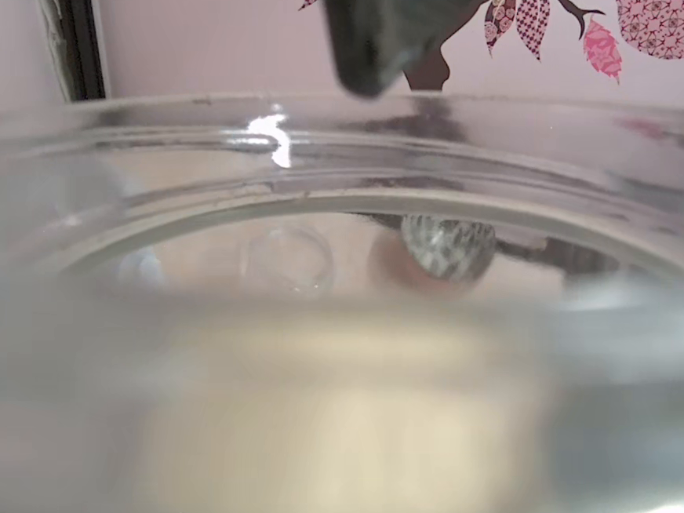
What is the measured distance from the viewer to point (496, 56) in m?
0.649

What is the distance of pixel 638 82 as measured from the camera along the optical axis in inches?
24.57

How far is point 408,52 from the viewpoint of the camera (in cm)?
7.4

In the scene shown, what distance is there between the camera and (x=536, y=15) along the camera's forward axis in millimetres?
611

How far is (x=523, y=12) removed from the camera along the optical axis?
24.14 inches
